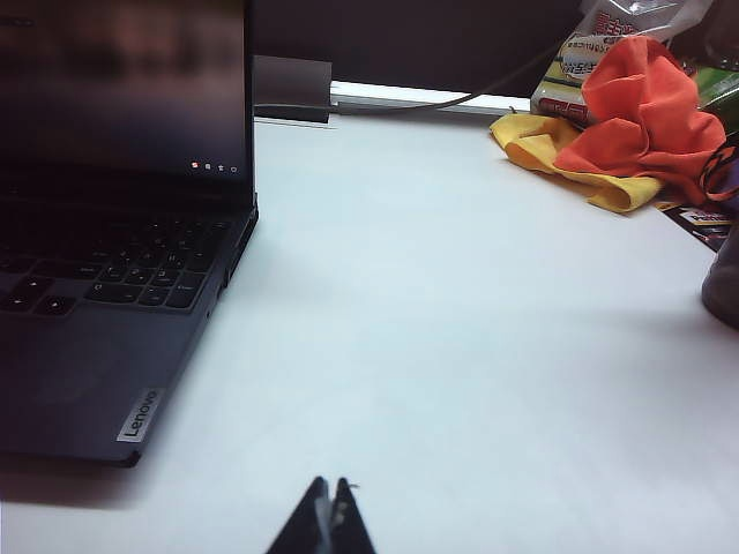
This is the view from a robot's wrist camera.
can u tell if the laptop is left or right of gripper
left

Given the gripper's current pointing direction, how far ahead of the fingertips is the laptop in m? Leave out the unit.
0.290

